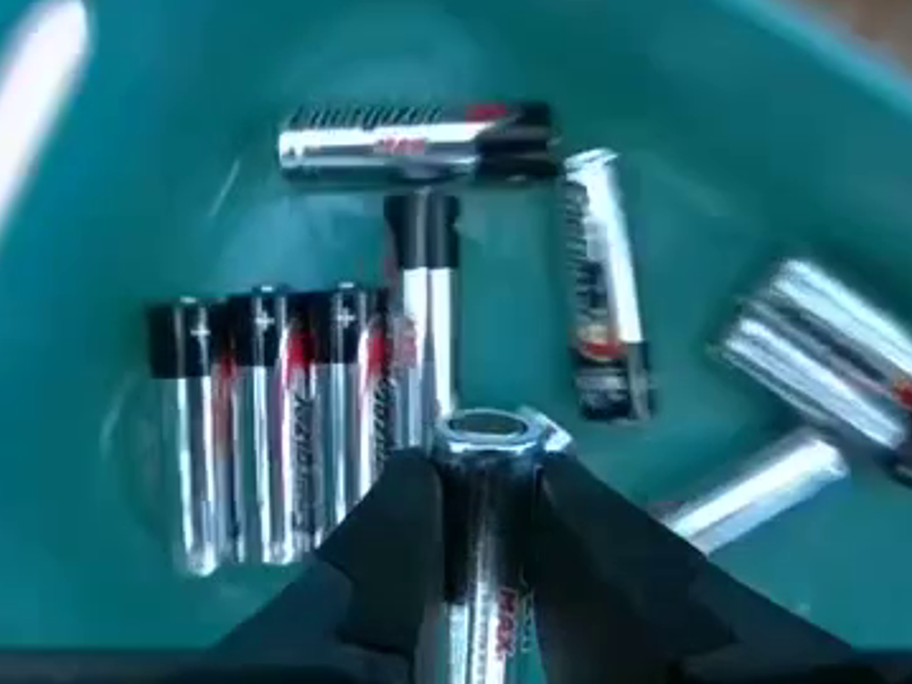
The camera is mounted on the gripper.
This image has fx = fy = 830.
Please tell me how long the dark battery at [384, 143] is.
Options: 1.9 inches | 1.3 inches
1.9 inches

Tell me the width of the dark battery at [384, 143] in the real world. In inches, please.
0.5 inches

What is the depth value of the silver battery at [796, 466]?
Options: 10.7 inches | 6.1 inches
6.1 inches

